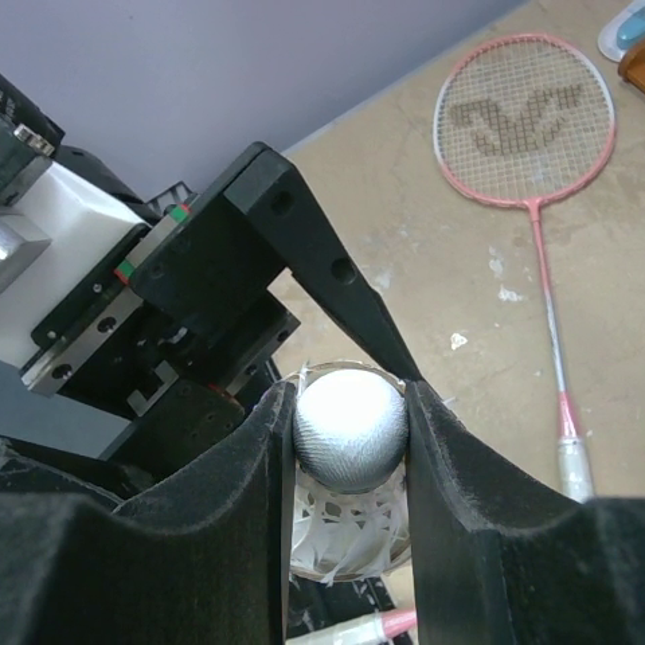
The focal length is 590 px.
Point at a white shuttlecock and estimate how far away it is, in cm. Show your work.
Pixel: (350, 436)
Opposite edges: (351, 370), (351, 492)
Span in the image = 492 − 370 = 122 px
True span ≈ 2.6 cm
Distance from the camera = focal length × true span / span in the image = 590 × 2.6 / 122 = 12.6 cm
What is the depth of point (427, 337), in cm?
60.5
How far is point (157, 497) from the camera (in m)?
0.076
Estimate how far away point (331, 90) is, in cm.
75.9
